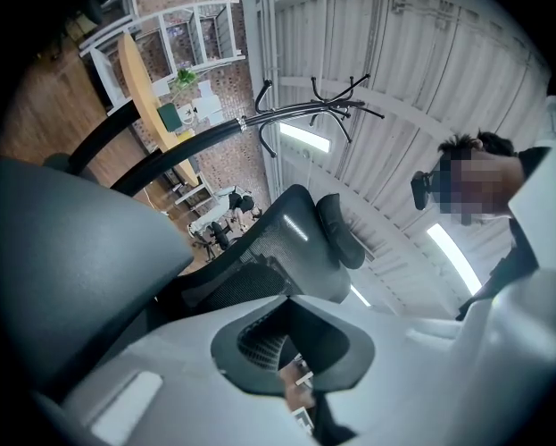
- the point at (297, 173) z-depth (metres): 3.2
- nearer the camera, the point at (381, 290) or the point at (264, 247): point at (264, 247)
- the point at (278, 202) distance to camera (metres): 0.4
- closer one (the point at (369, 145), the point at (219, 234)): point at (369, 145)
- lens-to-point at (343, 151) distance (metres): 2.0
